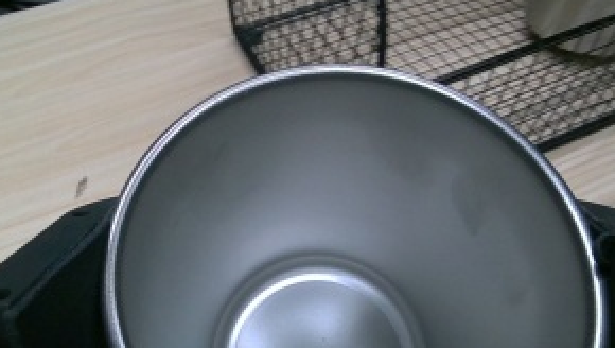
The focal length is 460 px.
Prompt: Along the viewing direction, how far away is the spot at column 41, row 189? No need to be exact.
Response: Depth: 29 cm.

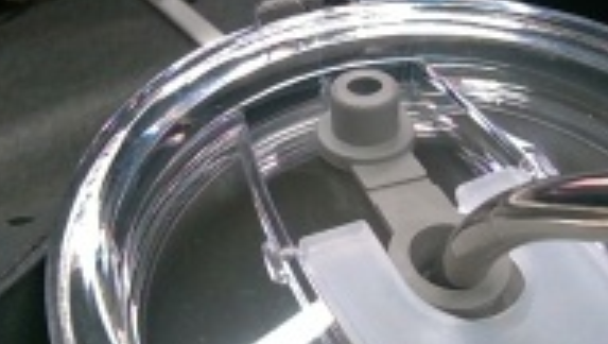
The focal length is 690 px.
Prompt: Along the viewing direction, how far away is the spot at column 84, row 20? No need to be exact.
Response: Depth: 201 cm.

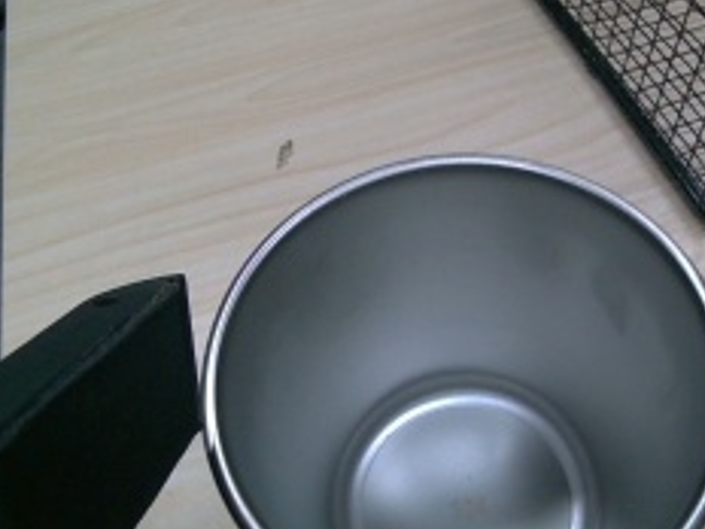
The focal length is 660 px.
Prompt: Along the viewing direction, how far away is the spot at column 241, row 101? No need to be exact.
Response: Depth: 30 cm.

